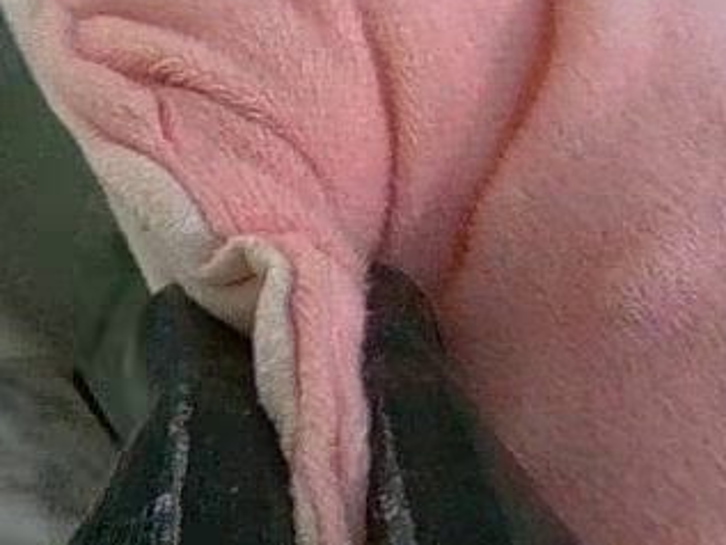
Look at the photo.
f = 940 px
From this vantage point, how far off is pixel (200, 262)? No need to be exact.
3 in

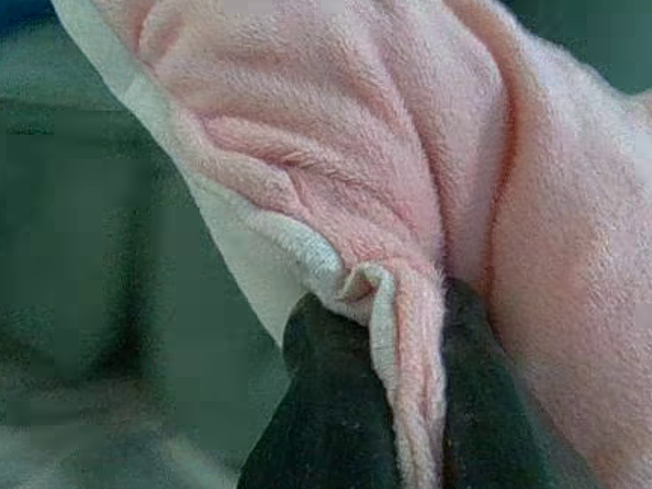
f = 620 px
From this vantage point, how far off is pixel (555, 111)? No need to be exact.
4 in

